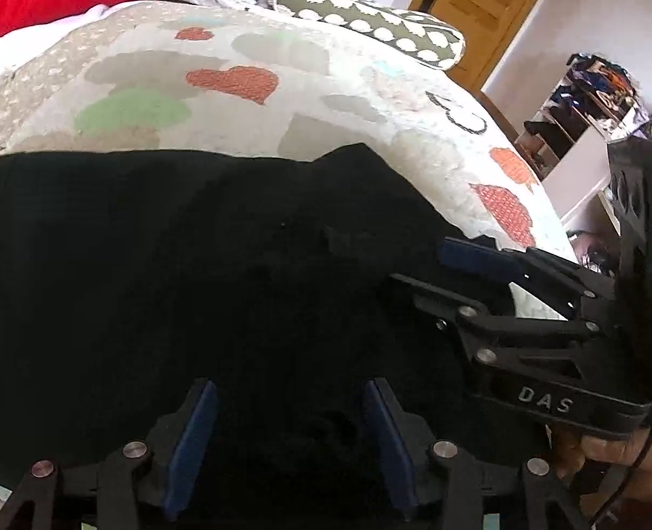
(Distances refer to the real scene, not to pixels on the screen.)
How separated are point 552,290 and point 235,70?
13.36 inches

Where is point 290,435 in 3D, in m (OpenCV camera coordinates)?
(-0.012, 0.063, 0.112)

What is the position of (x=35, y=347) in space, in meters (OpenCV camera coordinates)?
(-0.115, 0.030, 0.092)

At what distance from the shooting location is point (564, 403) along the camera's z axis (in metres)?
0.08

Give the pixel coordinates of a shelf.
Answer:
(583, 101)

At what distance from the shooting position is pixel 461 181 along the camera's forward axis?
0.997 ft

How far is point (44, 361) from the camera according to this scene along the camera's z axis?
92 mm

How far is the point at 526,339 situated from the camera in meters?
0.11

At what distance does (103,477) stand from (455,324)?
127 millimetres

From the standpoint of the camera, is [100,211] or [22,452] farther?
[100,211]

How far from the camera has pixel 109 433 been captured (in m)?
0.09

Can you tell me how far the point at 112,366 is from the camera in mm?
103

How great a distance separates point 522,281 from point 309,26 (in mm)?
573

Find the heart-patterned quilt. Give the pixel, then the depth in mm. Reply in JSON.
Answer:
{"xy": [226, 79], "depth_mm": 282}

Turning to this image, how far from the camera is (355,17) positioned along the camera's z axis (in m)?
0.52

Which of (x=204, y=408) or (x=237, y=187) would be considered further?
(x=237, y=187)

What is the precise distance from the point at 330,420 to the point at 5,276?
0.512ft

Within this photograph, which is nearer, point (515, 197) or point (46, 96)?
point (46, 96)

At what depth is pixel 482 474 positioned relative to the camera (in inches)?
2.57
